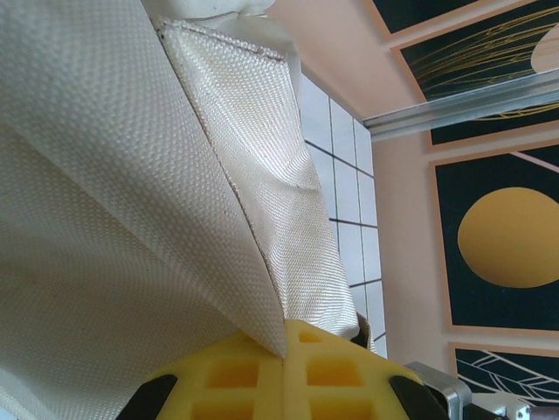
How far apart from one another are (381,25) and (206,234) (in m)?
0.460

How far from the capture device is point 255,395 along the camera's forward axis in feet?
0.194

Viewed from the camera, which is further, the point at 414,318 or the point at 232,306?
the point at 414,318

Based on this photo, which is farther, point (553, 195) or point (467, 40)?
point (553, 195)

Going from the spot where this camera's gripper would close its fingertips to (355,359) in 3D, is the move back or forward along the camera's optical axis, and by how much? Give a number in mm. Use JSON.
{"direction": "back", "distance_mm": 23}

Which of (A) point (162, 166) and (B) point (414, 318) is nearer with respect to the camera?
(A) point (162, 166)

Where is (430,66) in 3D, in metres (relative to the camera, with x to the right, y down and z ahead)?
(0.241, -0.229, 0.543)

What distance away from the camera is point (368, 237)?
62.9cm

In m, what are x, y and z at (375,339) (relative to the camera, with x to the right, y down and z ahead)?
(0.170, 0.224, 0.602)

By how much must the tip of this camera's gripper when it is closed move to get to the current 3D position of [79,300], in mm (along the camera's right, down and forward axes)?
(-65, -6, 16)

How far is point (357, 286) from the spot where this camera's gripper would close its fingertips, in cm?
48.9

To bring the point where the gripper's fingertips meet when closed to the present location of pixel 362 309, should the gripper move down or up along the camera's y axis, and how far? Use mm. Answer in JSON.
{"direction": "down", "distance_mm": 126}

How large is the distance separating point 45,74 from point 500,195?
72.0 centimetres

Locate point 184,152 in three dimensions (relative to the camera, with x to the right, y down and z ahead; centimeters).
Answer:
(-2.1, -1.3, 7.7)

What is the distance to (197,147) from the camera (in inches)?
3.17

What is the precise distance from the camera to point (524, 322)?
0.588 metres

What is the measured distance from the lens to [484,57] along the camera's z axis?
524mm

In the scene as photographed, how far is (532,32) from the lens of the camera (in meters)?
0.474

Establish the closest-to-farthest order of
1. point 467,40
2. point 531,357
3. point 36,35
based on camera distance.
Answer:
point 36,35 → point 467,40 → point 531,357

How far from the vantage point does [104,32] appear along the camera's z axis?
0.236ft

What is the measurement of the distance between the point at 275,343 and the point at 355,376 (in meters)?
0.018

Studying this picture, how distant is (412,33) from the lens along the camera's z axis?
459 millimetres

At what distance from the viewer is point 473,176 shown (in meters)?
0.652

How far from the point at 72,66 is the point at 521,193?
0.721m

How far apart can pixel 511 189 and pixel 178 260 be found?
70.2 centimetres

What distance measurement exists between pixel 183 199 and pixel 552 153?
0.724 meters

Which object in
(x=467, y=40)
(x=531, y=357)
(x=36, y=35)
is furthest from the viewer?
(x=531, y=357)
